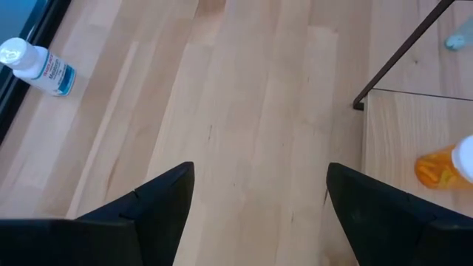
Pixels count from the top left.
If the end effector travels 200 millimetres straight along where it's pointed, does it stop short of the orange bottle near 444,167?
nope

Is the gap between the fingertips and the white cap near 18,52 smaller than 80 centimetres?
yep

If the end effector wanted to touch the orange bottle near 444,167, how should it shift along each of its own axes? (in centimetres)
17.9 centimetres right, 4.7 centimetres down and 9.9 centimetres forward

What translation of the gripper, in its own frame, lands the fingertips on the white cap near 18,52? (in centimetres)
29.8 centimetres left, 5.1 centimetres up and 23.0 centimetres forward

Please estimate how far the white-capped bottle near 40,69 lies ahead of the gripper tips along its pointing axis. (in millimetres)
244 millimetres

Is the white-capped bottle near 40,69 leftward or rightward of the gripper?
left

